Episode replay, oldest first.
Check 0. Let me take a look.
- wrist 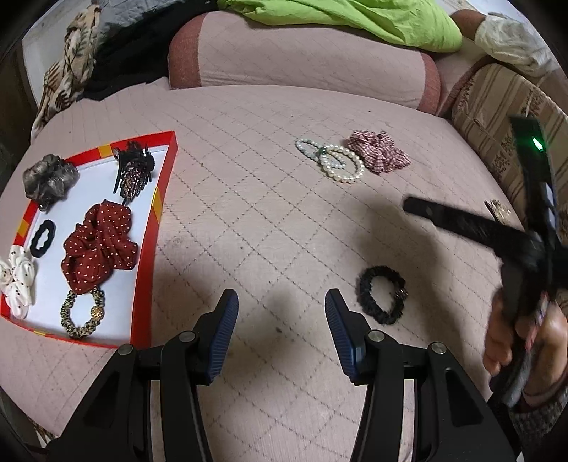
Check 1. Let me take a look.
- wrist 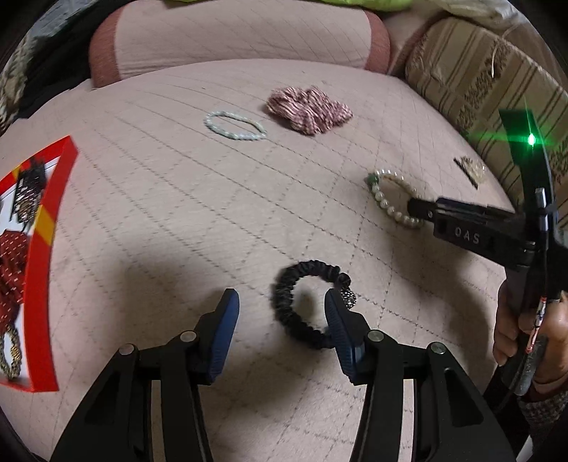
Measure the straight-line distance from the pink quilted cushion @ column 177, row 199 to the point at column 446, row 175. 336 millimeters.
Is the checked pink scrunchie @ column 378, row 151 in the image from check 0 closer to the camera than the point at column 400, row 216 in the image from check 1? Nope.
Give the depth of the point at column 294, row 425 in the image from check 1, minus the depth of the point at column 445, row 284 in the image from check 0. -105 millimeters.
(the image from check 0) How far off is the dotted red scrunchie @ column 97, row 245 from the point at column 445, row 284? 360 millimeters.
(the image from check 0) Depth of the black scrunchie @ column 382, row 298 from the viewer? 188 millimeters.
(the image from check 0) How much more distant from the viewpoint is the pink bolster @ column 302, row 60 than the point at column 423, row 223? 154 millimeters.
